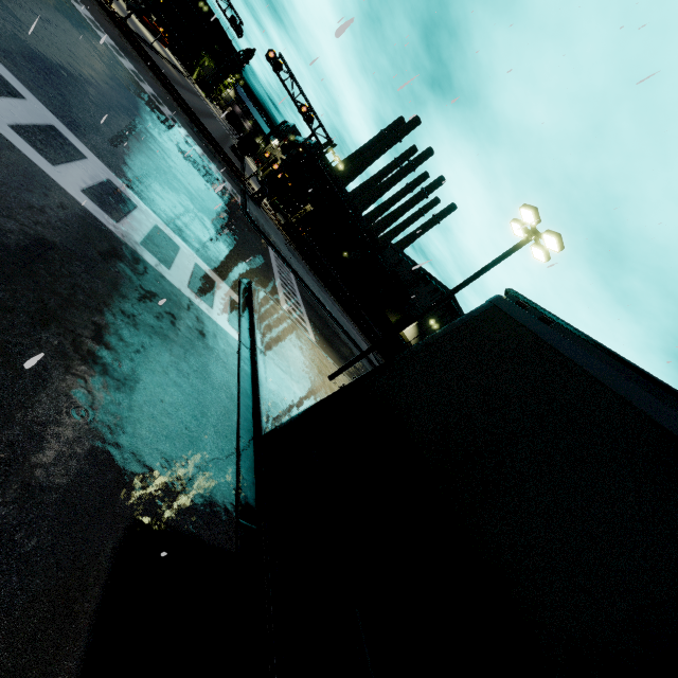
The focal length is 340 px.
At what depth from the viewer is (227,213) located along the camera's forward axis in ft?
61.1

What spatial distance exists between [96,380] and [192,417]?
1593 mm

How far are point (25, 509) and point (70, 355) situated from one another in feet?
6.59

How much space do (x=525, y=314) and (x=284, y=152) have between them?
7558cm

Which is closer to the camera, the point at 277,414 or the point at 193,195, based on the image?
the point at 277,414

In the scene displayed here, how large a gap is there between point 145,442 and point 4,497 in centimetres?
165

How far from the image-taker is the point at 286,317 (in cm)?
1444

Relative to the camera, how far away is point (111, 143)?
1021 centimetres

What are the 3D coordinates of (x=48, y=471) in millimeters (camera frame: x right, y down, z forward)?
(-2855, 1305, 3328)

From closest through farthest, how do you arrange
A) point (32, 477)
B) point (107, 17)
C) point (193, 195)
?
point (32, 477)
point (193, 195)
point (107, 17)

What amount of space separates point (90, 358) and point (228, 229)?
13.3 metres

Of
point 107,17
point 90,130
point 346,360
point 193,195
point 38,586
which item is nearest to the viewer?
point 38,586

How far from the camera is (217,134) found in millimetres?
46312

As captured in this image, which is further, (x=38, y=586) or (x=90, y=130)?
(x=90, y=130)

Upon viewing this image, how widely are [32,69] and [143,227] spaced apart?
16.4ft

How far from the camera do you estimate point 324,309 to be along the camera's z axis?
92.6 feet

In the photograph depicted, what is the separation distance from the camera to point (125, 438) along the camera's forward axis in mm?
4316

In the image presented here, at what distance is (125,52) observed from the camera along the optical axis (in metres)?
22.6

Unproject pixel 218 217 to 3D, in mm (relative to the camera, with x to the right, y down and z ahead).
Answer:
(-5764, -5814, 16250)

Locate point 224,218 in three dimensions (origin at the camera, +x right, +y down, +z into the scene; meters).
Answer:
(-5.80, -6.07, 17.11)

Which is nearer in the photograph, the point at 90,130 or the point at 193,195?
the point at 90,130

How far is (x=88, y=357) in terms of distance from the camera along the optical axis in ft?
15.1

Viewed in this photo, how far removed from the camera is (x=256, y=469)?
611cm
